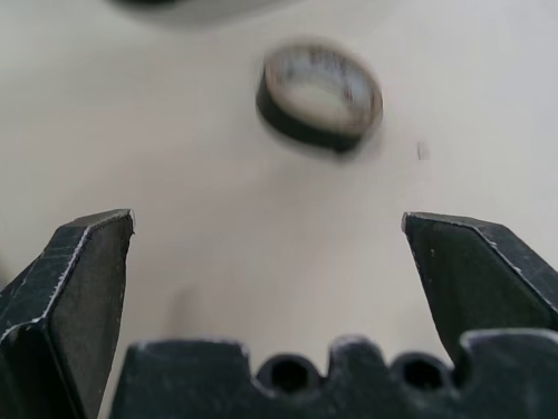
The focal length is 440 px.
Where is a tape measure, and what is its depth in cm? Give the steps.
Location: (318, 96)
Endpoints: (263, 78), (382, 112)
Size in pixels = √((382 − 263)² + (112 − 78)²) = 124 px
Real size ≈ 5.3 cm
Distance = focal length × real size / size in pixels = 440 × 5.3 / 124 = 18.8 cm
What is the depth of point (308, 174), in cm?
17.0
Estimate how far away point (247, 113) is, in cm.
18.2
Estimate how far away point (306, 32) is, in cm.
21.4
